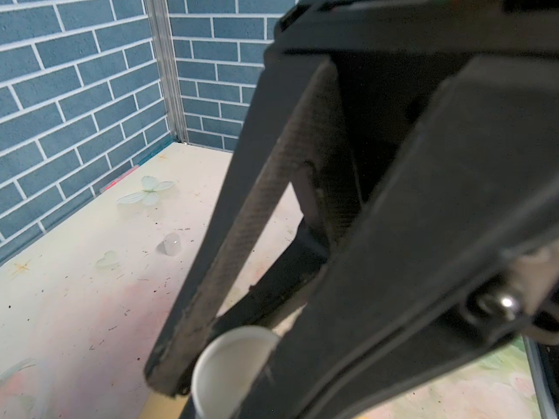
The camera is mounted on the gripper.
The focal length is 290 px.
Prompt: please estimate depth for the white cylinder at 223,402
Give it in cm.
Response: 5.9

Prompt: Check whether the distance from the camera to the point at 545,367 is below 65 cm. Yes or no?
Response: Yes

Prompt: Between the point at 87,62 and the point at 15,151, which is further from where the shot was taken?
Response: point at 87,62

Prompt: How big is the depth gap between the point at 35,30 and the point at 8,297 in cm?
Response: 7.5

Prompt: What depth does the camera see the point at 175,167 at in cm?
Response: 65.4

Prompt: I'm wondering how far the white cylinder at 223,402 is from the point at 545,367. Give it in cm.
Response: 42.8

